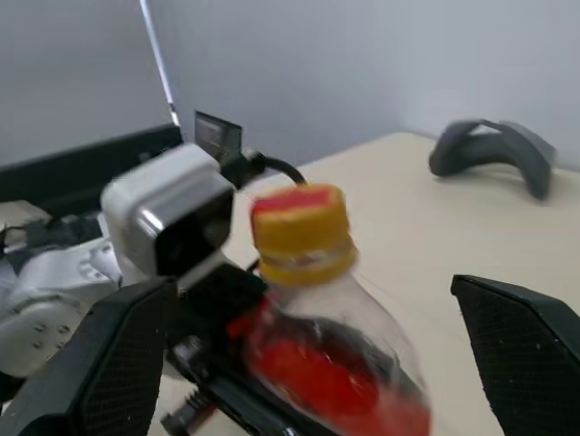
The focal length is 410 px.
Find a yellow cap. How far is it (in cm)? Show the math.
Pixel: (304, 244)
Edge pixels: (256, 245), (348, 225)
Apparent span = √((348 − 256)² + (245 − 225)²) = 94 px
Actual span ≈ 2.9 cm
Depth = focal length × actual span / apparent span = 410 × 2.9 / 94 = 12.6 cm
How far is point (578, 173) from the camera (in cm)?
57.0
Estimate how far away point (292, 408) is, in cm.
14.4
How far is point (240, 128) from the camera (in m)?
0.833
